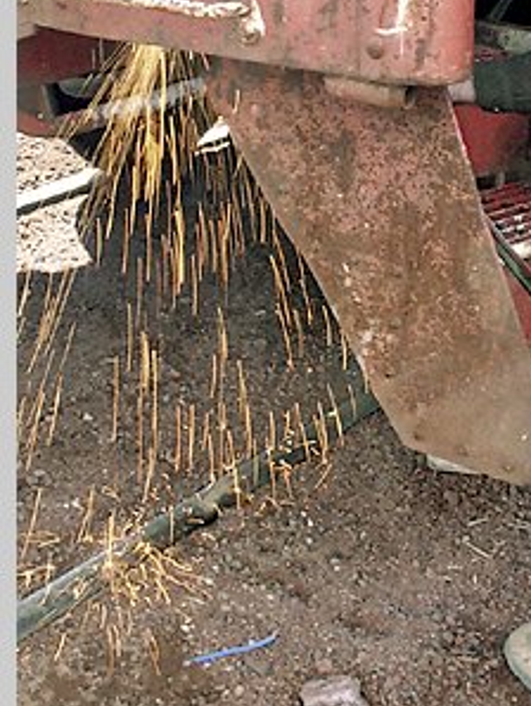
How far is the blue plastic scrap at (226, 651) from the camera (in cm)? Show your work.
Endpoints: (185, 664), (277, 638)
True span: about 21.5 cm
Span in the image = sqrt((277 - 185)^2 + (664 - 638)^2) = 96 px
Focal length: about 1370 px
Depth = focal length * true span / span in the image = 1370 * 21.5 / 96 = 306.8 cm
